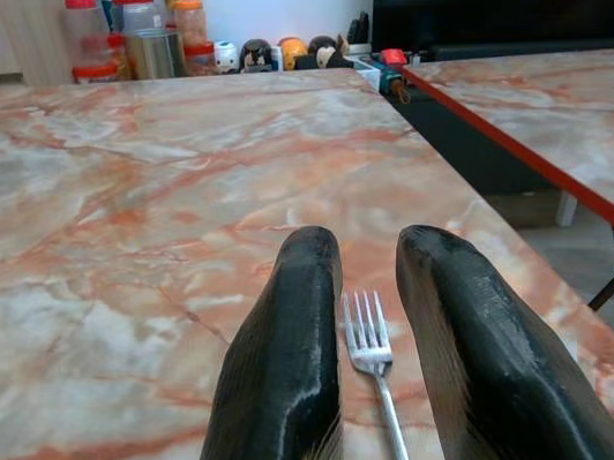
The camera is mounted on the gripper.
Find the distance between the spot at [464, 262] and the camera. The spot at [464, 262] sits about 76mm away.
Which of these is closer to the viewer: the fork near [374, 366] or the spot at [24, 165]? The fork near [374, 366] is nearer the lens.
What distance separates the spot at [343, 136] from the camera? About 575mm.
How far off is the spot at [7, 319] from whoever took this picture? About 310mm.
How do the spot at [215, 153] and the spot at [92, 47] compare, which is closer to the camera? Going with the spot at [215, 153].
Next, the distance between the fork near [374, 366] and the spot at [215, 153]. 356mm or so.
The spot at [107, 280] — depth? It's roughly 341mm from the lens.
